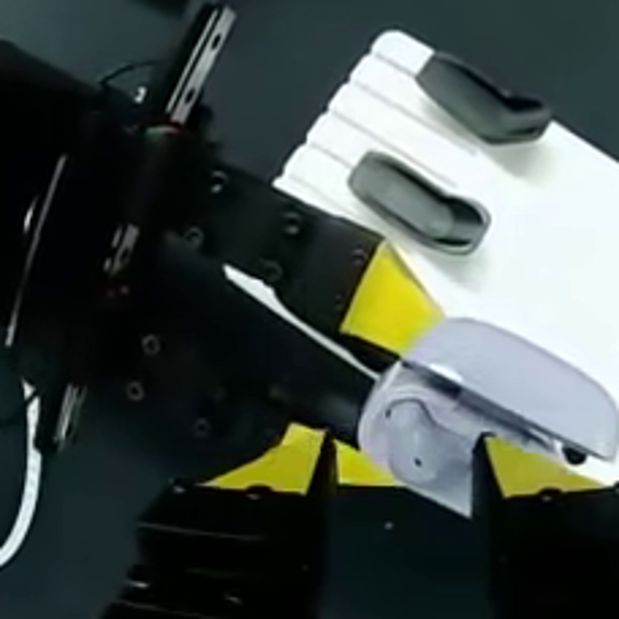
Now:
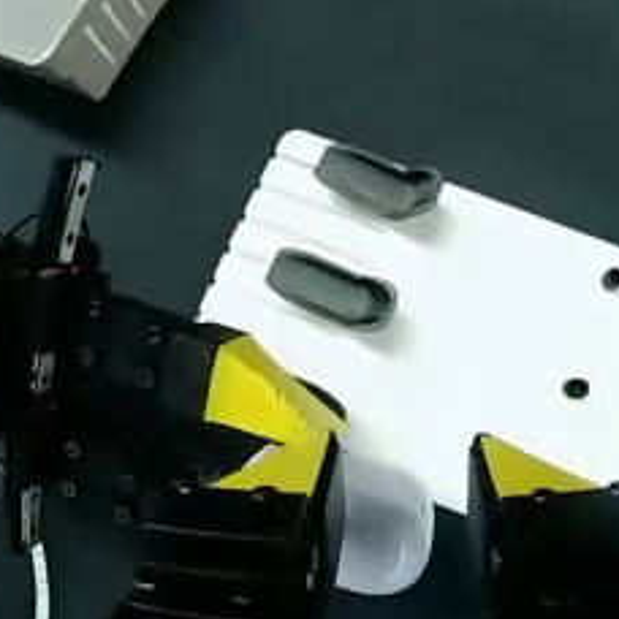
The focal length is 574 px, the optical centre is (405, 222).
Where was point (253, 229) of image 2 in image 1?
[337, 126]
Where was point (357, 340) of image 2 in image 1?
[430, 260]
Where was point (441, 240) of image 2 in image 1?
[533, 174]
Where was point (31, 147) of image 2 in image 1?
[96, 4]
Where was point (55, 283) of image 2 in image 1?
[167, 144]
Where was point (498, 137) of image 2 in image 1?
[600, 82]
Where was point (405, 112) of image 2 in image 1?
[511, 37]
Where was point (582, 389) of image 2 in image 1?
out of view
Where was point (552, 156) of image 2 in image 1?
out of view
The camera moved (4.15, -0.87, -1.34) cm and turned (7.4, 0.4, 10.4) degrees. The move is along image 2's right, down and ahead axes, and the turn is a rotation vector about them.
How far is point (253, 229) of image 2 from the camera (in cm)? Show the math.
In image 1: (337, 126)
Lens distortion: small
With the camera's turn undone = (337, 126) rotated by (-7.4, -0.4, -10.4) degrees = (324, 215)
Disparity in x = 324 − 253 = 71 px
Pixels from centre = 324 − 405 = -81 px
Depth = (focal length × move right − pixels from centre × move ahead) / disparity = (574 × 4.15 − (-81) × (-1.34)) / 71 = (2382.1 − 108.54) / 71 = 2273.56 / 71 = 32.0 cm
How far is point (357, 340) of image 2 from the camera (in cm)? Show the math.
In image 1: (430, 260)
Lens distortion: small
With the camera's turn undone = (430, 260) rotated by (-7.4, -0.4, -10.4) degrees = (440, 330)
Disparity in x = 440 − 357 = 83 px
Pixels from centre = 440 − 405 = 35 px
Depth = (focal length × move right − pixels from centre × move ahead) / disparity = (574 × 4.15 − 35 × (-1.34)) / 83 = (2382.1 − (-46.9)) / 83 = 2429 / 83 = 29.3 cm
